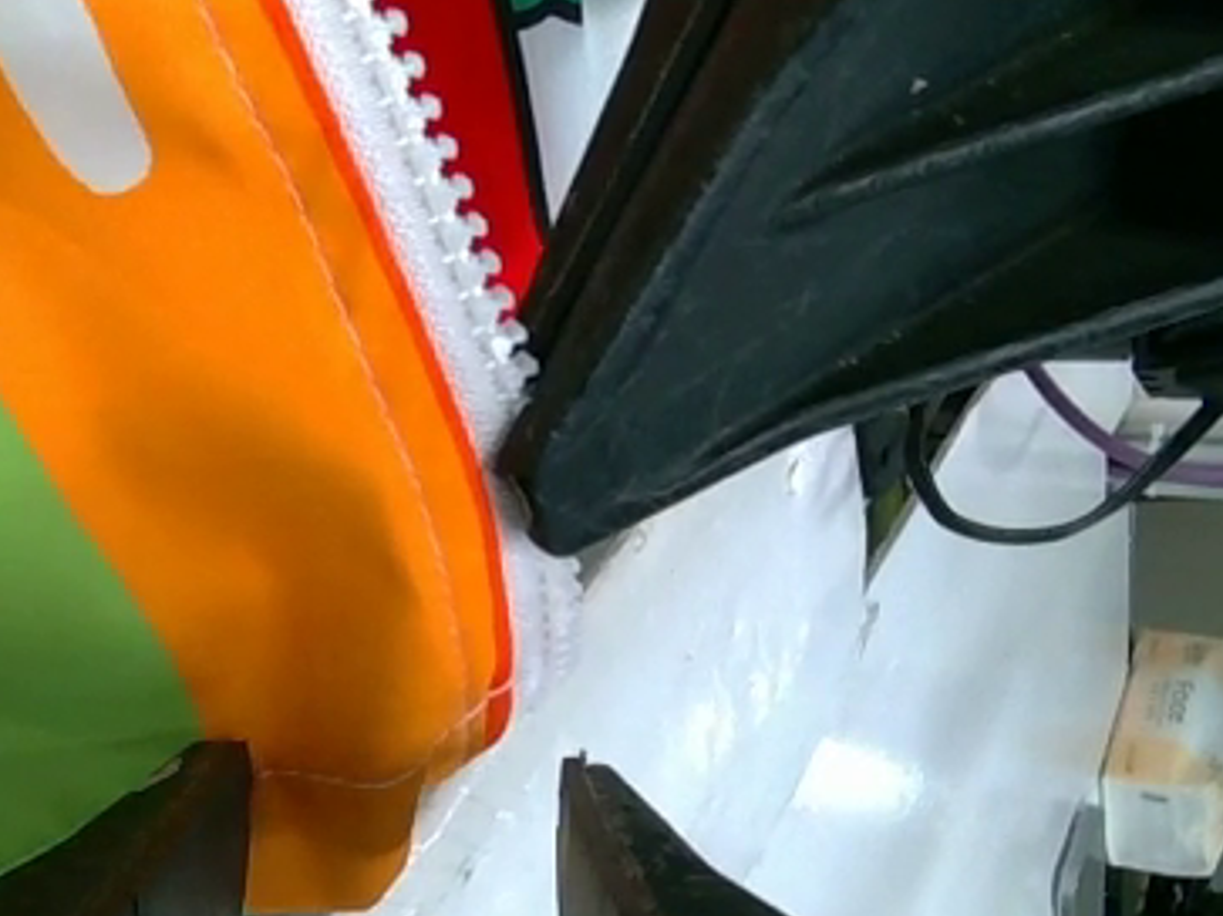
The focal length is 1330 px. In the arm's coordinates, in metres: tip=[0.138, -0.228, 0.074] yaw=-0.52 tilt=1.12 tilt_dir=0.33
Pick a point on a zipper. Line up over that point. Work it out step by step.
Zipper: pixel (382, 85)
Spot straight below the gripper: (394, 783)
Error right in the picture ≈ -0.028 m
Error up in the picture ≈ 0.067 m
Picture right, in the arm's axes = (cos(yaw), sin(yaw)) = (cos(-0.52), sin(-0.52)) = (0.868, -0.497)
Picture up, in the arm's axes = (-sin(yaw), cos(yaw)) = (0.497, 0.868)
Move = error right × picture right + error up × picture up = -0.028 × (0.868, -0.497) + 0.067 × (0.497, 0.868) = (0.009, 0.072) m
Goal = tip + move = (0.138, -0.228) + (0.009, 0.072) = (0.147, -0.156) m
Distance to move = √(0.009² + 0.072²) = 0.073 m
Lined up before moving (within 0.02 m)? 0.073 ≥ 0.02, so no
